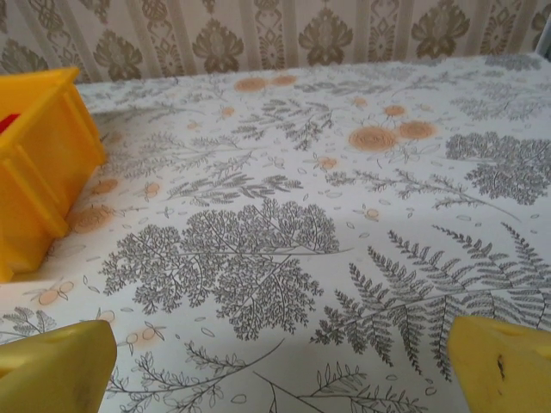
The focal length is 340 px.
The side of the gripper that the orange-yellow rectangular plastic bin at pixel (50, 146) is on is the left.
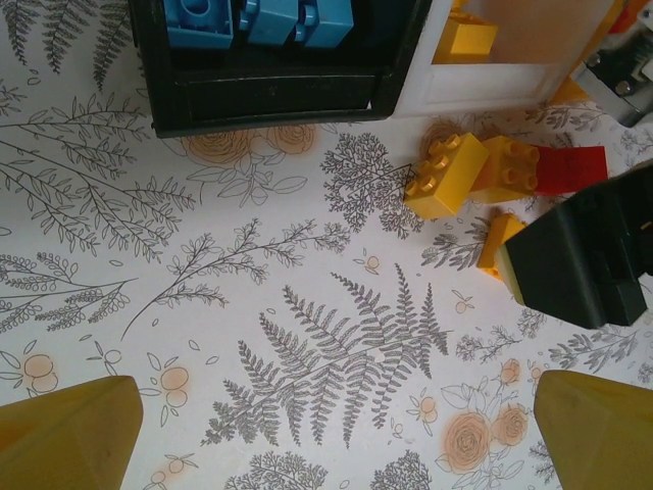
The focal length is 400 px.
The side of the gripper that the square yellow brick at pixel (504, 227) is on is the right.
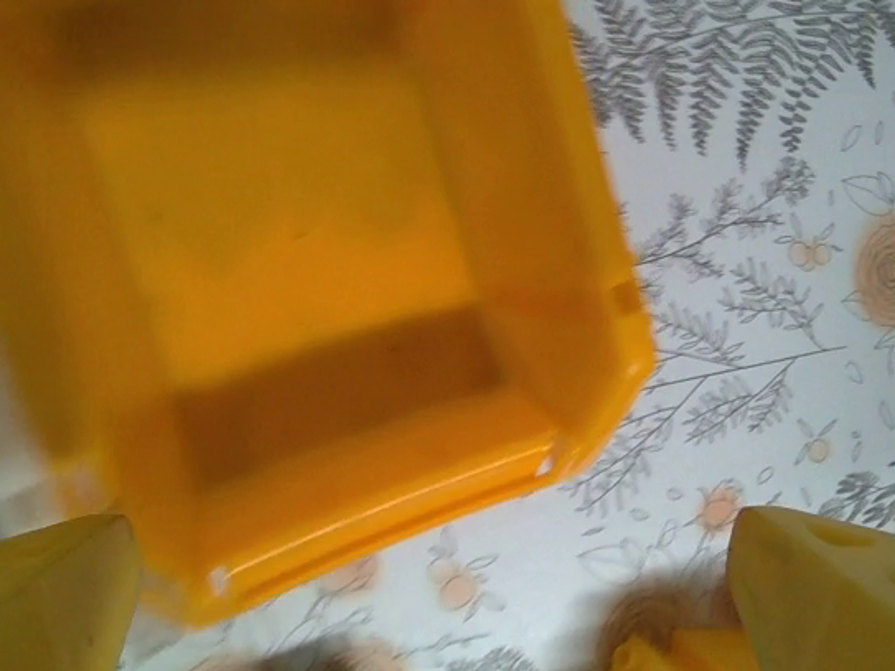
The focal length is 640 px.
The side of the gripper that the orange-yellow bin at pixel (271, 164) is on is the left.
